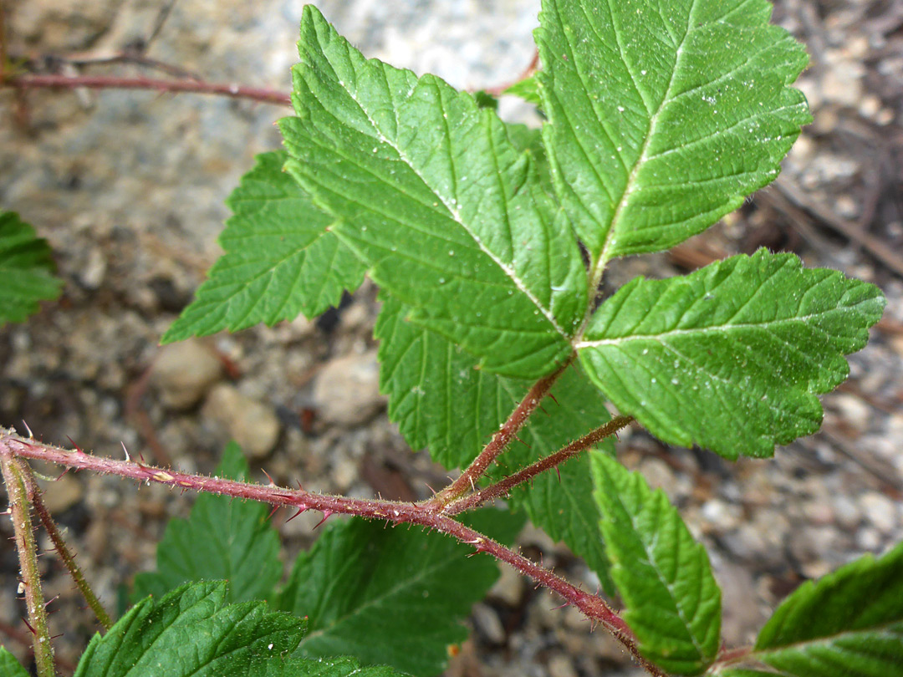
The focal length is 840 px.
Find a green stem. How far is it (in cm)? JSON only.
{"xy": [65, 551], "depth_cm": 9.9}
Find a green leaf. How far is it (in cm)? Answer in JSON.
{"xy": [435, 203], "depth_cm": 9.4}
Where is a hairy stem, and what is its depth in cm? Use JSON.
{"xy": [537, 466], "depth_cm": 9.5}
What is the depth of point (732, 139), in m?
0.101
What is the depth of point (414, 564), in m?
0.145
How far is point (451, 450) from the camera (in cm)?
12.1
